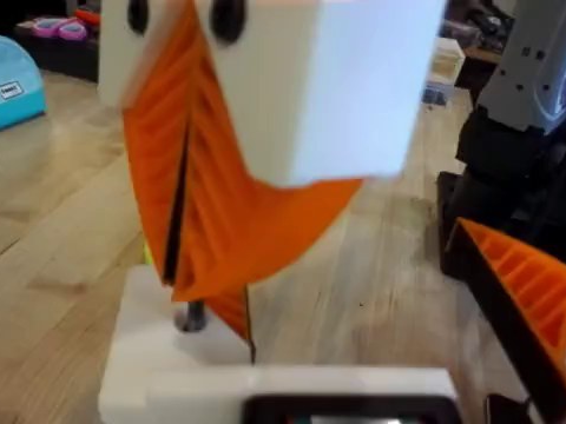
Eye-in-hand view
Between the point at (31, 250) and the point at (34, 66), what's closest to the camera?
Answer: point at (31, 250)
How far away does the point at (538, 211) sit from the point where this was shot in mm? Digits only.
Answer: 434
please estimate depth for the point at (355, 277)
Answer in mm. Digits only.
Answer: 415
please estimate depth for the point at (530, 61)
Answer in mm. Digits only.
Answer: 372
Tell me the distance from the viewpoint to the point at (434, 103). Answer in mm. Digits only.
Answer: 844
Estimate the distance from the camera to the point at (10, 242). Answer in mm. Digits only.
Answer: 376
